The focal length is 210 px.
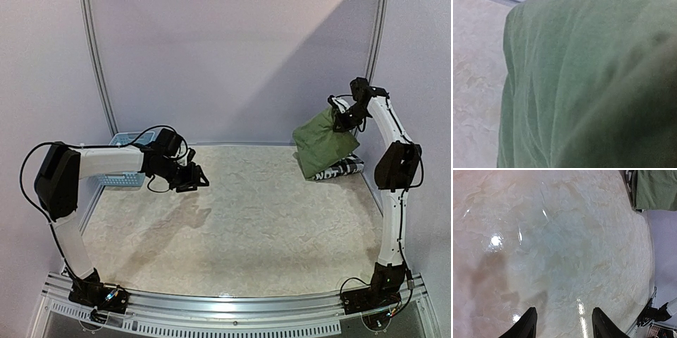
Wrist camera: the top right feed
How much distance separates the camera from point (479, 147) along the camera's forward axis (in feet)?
0.970

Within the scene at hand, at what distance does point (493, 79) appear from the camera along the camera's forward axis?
319 millimetres

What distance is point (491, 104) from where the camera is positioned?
310mm

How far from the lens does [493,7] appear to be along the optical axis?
351mm

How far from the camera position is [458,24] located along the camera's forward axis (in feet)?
1.149

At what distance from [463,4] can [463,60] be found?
0.118 meters

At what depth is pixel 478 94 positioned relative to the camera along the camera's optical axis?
0.315m

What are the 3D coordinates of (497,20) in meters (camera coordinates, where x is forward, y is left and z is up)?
(0.345, 0.118, 0.109)

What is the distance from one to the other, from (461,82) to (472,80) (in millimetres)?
20

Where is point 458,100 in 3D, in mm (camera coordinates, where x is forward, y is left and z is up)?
(315, 174, -24)

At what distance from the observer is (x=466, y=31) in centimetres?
34.4

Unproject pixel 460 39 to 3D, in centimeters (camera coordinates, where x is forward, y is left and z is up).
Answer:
(34.2, 18.5, 7.9)

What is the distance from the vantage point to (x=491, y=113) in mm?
307

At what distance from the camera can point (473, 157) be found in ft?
0.960

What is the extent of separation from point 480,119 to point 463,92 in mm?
55

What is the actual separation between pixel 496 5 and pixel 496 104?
0.175 m
